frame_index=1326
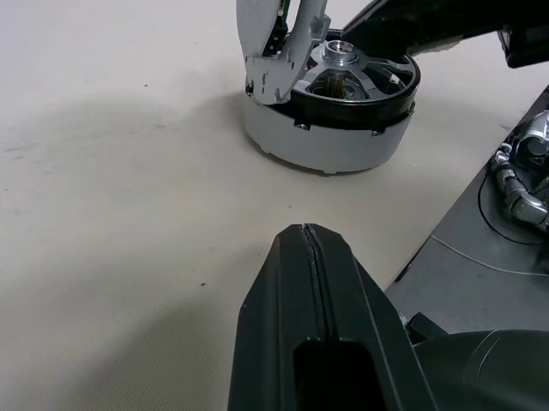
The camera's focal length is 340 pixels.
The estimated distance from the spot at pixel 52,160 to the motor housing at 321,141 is 5 inches.
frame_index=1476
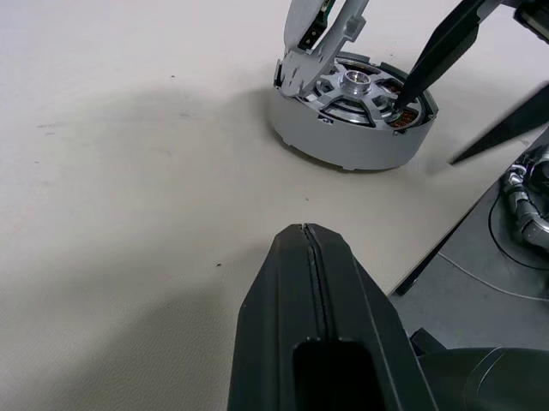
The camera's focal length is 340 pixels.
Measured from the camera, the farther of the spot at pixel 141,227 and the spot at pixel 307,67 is the spot at pixel 307,67.
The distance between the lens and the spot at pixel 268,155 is 7 inches.
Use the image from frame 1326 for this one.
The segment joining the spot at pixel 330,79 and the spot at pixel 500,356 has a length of 11 inches.
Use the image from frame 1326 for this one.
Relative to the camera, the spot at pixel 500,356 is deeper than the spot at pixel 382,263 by 6 inches.
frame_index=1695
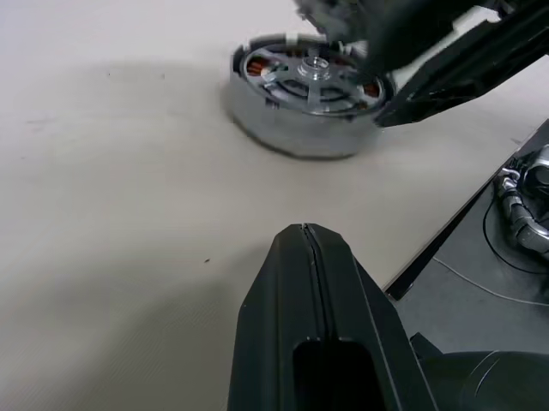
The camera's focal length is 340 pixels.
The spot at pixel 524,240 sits 42 inches from the camera.
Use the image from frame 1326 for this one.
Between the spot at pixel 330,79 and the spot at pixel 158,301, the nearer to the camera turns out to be the spot at pixel 158,301.
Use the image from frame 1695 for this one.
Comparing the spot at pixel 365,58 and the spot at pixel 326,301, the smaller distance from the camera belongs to the spot at pixel 326,301.
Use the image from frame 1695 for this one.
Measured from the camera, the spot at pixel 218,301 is 4 inches away.
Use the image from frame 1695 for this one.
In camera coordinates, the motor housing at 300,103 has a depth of 7 inches.
